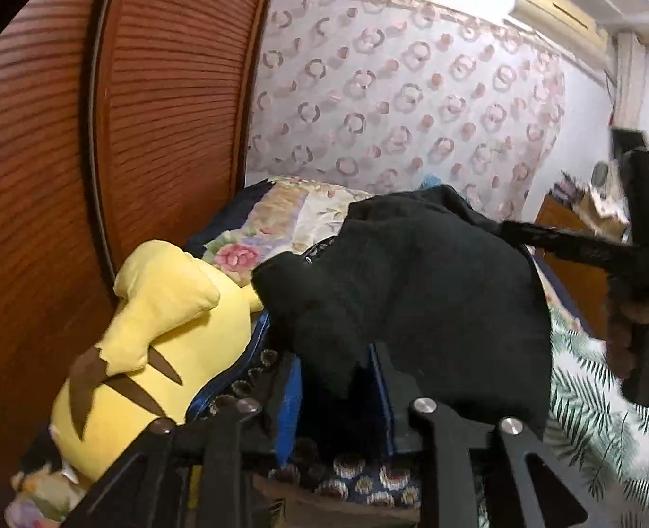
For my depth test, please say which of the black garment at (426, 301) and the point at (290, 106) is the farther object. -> The point at (290, 106).
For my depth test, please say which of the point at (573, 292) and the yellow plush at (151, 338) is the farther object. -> The point at (573, 292).
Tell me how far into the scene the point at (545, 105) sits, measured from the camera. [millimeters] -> 1402 mm.
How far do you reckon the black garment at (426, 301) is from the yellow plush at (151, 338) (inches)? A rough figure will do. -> 11 in.
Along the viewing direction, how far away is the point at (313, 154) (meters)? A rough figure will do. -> 1.92 m.
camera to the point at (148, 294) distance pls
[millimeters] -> 286 mm.
